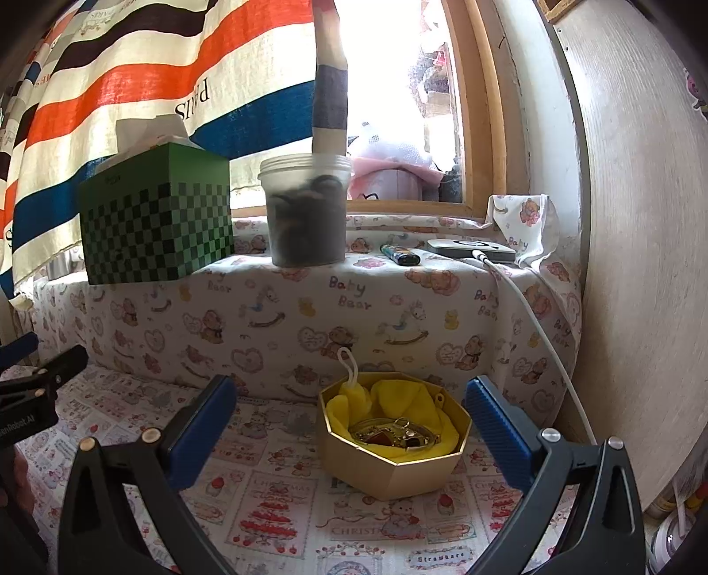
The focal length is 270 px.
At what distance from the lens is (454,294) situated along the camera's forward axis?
229 mm

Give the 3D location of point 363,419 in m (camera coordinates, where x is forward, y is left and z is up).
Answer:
(0.208, -0.009, -0.099)

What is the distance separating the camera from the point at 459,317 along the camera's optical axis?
23.5 centimetres

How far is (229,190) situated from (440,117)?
0.36m

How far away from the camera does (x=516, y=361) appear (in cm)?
24.7

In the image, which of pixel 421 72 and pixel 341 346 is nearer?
pixel 341 346

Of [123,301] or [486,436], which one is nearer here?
[486,436]

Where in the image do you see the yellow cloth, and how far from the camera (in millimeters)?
(398, 398), 230 millimeters

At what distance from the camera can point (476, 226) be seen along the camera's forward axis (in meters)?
0.33

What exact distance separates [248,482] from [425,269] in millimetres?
233

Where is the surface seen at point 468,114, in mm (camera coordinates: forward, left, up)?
(315, -178, 280)

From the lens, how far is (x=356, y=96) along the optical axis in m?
0.37

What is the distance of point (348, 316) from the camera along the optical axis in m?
0.24

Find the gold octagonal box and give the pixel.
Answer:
(394,460)

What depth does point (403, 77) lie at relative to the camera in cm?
35.0

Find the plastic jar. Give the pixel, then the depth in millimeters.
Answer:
(308, 212), 236 millimeters

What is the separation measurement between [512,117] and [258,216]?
0.40 m

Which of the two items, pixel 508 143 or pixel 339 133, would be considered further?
pixel 508 143

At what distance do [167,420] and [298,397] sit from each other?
152 millimetres

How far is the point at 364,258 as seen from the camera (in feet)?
0.88
